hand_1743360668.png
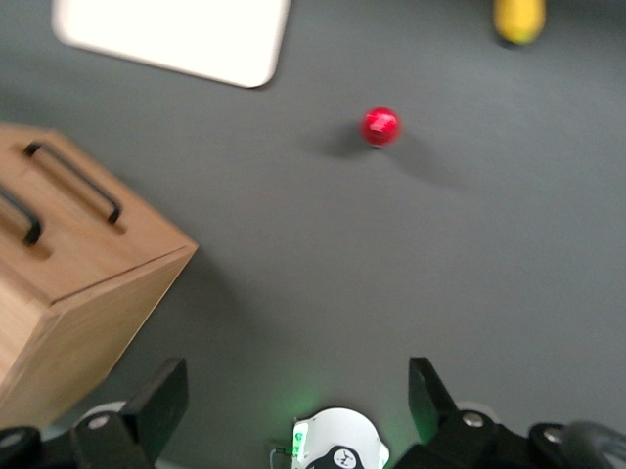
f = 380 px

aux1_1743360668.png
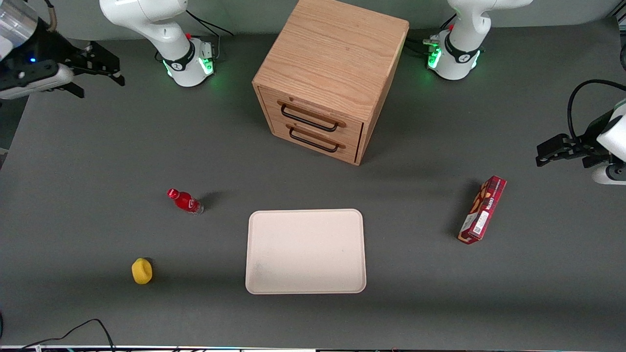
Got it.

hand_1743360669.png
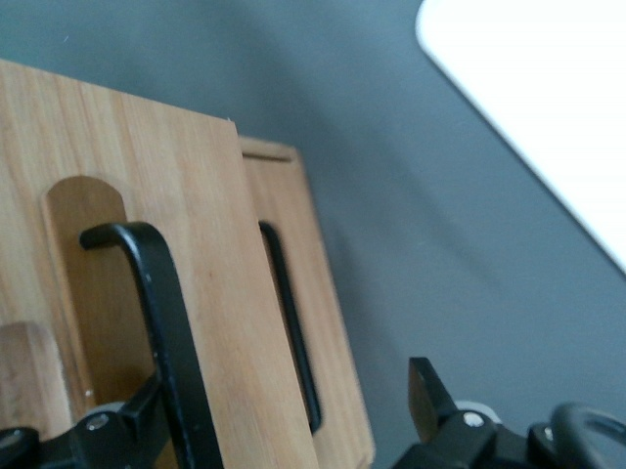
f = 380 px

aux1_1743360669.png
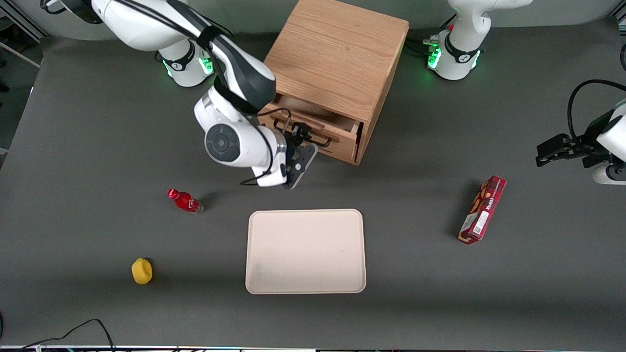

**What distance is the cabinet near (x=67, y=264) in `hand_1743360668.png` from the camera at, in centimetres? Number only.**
44.8

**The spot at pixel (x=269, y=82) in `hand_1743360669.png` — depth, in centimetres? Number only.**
41.6

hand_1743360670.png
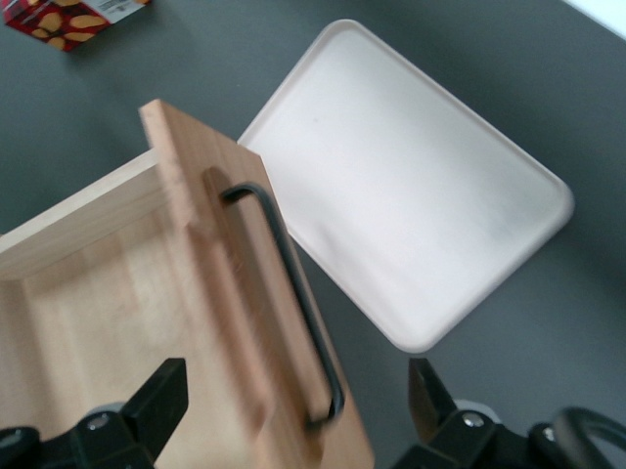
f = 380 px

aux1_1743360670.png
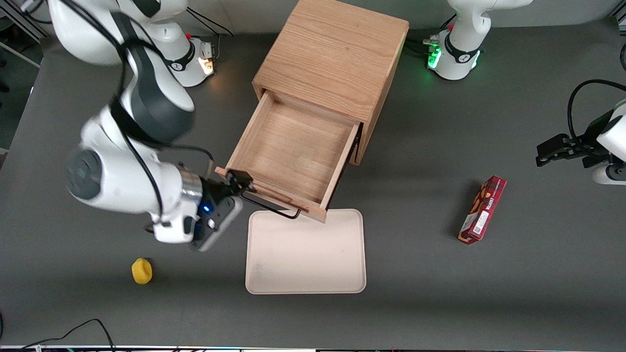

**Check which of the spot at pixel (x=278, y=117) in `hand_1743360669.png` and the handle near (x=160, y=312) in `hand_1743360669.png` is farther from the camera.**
spot at pixel (x=278, y=117) in `hand_1743360669.png`

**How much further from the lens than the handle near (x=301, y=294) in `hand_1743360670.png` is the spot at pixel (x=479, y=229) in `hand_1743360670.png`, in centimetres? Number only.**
23.4

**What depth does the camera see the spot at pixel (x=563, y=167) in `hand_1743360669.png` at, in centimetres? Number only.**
29.5

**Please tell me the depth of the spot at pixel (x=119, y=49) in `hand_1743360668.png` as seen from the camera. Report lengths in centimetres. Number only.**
63.2

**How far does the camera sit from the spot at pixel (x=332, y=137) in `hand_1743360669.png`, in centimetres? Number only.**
38.6

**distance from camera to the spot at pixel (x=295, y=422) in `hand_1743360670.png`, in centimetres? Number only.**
20.8

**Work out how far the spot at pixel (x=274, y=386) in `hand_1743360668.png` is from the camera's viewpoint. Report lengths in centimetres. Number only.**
72.0

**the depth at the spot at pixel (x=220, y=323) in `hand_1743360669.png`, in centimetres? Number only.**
19.3

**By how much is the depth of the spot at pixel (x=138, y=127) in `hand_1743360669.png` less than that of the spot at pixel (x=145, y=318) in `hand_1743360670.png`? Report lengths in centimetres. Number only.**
15.8

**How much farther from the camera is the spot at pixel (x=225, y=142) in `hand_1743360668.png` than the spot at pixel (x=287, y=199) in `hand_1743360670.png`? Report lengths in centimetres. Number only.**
10.7

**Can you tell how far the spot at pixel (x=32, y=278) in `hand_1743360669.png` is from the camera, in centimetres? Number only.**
13.6

